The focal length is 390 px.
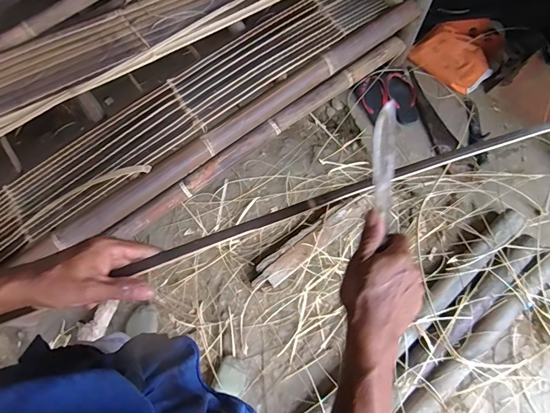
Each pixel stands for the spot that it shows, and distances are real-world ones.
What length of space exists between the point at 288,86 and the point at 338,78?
0.804 ft

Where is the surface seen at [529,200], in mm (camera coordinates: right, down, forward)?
(837, -19, 1273)

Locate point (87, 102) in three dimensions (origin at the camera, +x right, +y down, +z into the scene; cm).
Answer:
(-56.8, -31.6, 117.5)

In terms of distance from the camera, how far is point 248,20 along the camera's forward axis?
1256 millimetres

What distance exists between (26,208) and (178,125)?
0.486 meters

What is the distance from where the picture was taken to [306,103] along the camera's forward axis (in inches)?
50.72

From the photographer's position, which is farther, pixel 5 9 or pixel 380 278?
pixel 5 9

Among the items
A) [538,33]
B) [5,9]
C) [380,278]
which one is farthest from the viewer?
[538,33]

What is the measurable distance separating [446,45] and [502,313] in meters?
0.931

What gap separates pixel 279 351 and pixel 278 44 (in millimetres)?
958

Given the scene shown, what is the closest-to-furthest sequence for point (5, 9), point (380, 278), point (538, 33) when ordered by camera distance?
1. point (380, 278)
2. point (5, 9)
3. point (538, 33)

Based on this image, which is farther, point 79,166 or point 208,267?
point 208,267

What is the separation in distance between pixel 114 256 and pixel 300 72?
888mm

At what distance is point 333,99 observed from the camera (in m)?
1.476

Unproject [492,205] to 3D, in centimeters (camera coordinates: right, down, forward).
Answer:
(71.5, -0.3, 127.6)

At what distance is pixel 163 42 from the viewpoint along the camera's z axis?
1188 mm

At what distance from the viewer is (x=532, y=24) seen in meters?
1.253

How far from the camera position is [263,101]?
3.751 feet

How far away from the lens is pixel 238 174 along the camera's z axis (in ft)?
4.668

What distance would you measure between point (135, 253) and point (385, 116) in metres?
0.326

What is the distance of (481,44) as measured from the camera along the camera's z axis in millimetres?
1371

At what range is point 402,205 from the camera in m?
1.333

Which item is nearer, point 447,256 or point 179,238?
point 447,256
